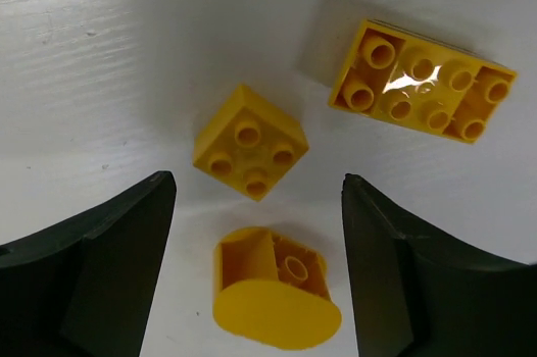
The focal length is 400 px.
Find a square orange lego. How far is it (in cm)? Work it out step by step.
Position in the image: (252, 142)
Edge pixels: (225, 183), (277, 107)
Size in the image = sqrt((277 - 225)^2 + (183 - 107)^2) = 92 px
Real size: about 3.5 cm
Depth = focal length * real size / size in the image = 400 * 3.5 / 92 = 15.2 cm
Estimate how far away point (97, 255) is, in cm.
8.9
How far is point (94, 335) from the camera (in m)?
0.088
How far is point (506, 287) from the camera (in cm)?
4.3
